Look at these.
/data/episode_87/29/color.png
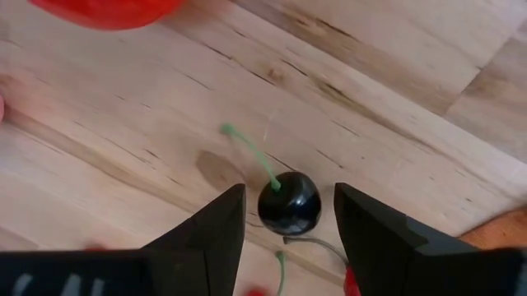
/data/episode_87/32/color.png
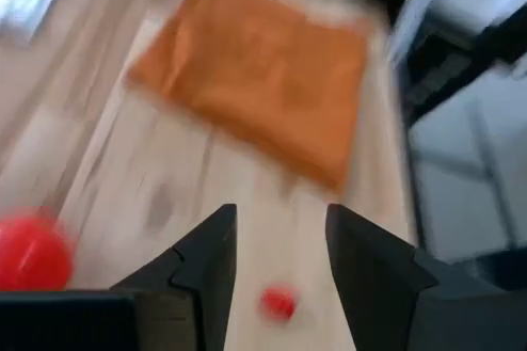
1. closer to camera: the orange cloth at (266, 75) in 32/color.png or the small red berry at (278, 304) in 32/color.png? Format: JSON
{"value": "small red berry"}
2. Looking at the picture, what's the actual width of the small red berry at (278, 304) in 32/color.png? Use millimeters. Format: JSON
{"value_mm": 28}
